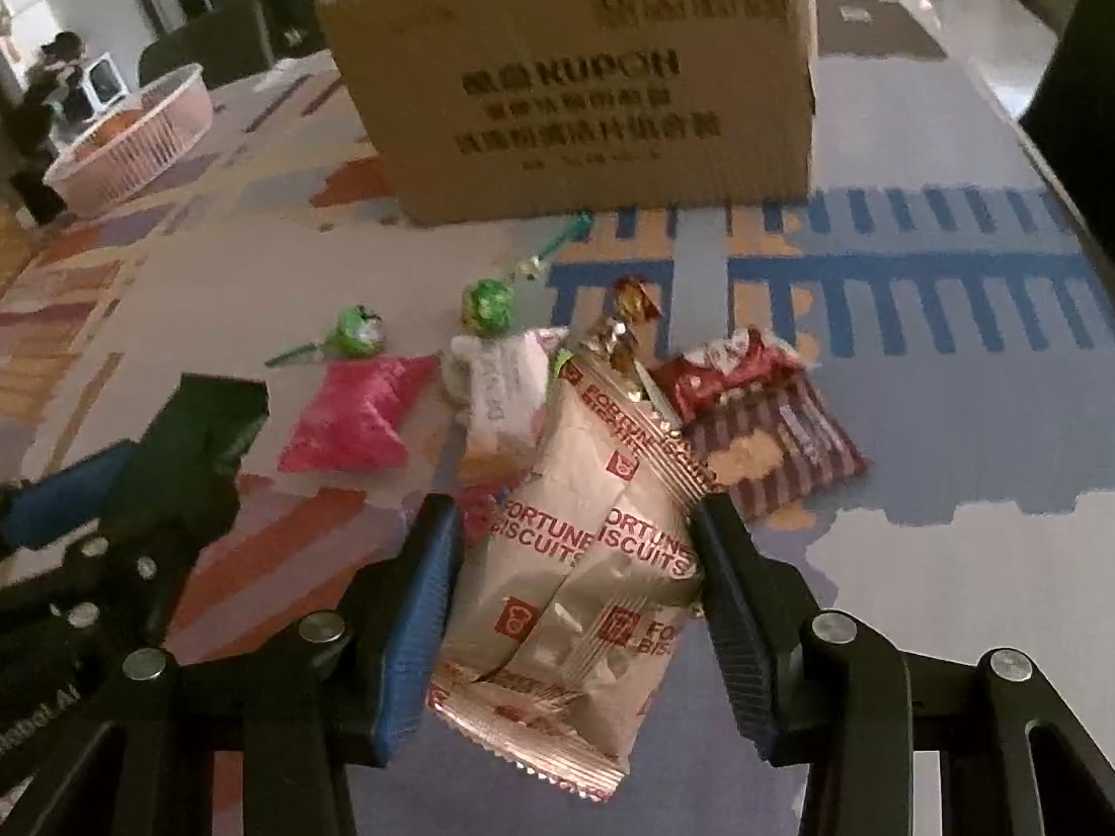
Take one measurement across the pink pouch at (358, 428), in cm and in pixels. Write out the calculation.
Real size: about 4.6 cm
Endpoints: (358, 361), (358, 475)
Apparent size = 475 - 361 = 114 px
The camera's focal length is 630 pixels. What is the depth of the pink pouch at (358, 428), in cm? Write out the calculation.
Depth = focal length * real size / apparent size = 630 * 4.6 / 114 = 25.4 cm
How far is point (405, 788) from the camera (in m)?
0.159
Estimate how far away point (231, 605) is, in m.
0.216
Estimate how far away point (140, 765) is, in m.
0.044
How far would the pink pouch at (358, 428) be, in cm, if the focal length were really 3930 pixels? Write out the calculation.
Depth = focal length * real size / apparent size = 3930 * 4.6 / 114 = 158.6 cm
